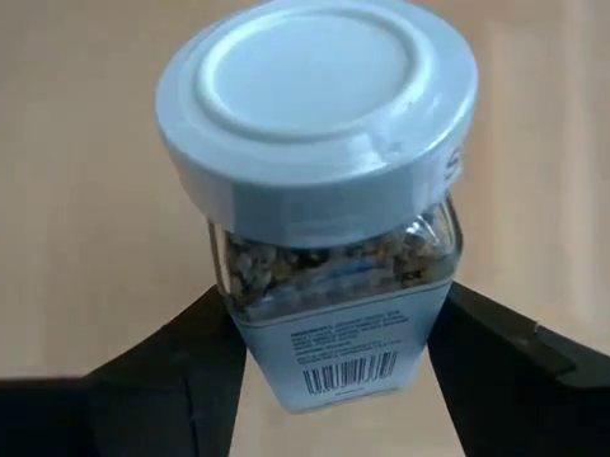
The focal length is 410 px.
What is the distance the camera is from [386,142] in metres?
0.053

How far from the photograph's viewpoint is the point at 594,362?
0.066 metres

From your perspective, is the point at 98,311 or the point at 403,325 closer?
the point at 403,325

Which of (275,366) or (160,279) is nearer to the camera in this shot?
(275,366)

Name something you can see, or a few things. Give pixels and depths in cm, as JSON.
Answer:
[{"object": "jar", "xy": [322, 191], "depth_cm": 5.2}]

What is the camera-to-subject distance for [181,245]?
174 mm

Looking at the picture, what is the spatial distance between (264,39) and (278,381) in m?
0.073

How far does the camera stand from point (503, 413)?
6.9 centimetres

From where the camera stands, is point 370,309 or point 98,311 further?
point 98,311

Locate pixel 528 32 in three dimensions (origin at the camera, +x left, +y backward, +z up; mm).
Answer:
(-101, -189, 89)

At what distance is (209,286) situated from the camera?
174 millimetres

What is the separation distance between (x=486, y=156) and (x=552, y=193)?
3.4 centimetres

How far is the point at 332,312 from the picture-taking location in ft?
0.250

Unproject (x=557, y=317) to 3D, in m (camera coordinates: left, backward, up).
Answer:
(-0.110, -0.183, -0.039)

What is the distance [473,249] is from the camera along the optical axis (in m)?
0.182

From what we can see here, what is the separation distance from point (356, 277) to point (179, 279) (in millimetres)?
120

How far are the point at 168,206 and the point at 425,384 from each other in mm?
133

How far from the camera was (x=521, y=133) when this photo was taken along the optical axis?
186mm
